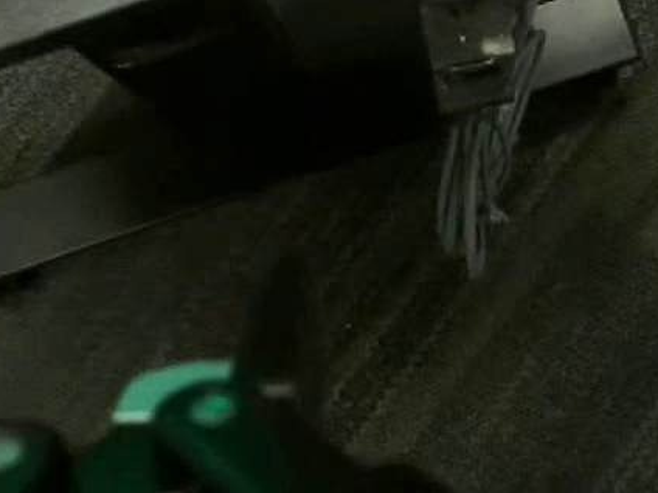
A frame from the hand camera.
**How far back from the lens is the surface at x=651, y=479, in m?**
It's about 0.941 m away.

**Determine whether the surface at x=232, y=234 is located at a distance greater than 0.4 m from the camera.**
Yes

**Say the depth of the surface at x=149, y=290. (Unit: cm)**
Roughly 101.8 cm.

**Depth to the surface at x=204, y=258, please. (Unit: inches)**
Its depth is about 40.0 in.

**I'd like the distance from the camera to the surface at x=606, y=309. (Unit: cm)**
The depth is 96.7 cm.

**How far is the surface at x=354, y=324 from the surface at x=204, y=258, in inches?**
roughly 5.7 in

